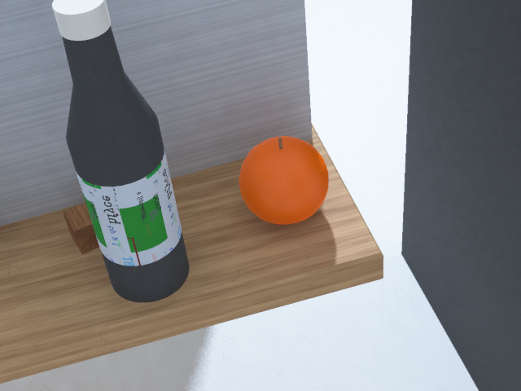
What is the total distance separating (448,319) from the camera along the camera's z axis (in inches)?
57.34

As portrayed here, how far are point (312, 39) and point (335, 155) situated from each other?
48.7 centimetres

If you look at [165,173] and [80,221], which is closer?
[165,173]

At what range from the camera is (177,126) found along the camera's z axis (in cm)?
67.4

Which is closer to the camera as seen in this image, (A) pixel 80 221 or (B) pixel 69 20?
(B) pixel 69 20

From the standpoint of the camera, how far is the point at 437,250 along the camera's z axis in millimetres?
1421

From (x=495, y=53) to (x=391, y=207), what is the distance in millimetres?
729

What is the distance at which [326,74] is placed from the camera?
2.101 meters

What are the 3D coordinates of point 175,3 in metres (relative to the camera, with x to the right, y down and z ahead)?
(-0.062, -0.139, 0.604)

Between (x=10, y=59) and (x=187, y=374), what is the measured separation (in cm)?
97.1

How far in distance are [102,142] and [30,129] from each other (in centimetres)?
14.6

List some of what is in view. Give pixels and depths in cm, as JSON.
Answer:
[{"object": "bottle", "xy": [120, 160], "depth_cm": 51.7}]

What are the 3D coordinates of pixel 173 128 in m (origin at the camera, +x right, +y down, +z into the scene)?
(-0.070, -0.054, 0.674)

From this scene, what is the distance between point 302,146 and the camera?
0.628 meters

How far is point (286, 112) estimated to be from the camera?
701 millimetres

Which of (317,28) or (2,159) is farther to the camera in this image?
(317,28)

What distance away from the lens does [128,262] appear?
0.579 metres

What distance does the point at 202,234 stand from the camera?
0.655 metres
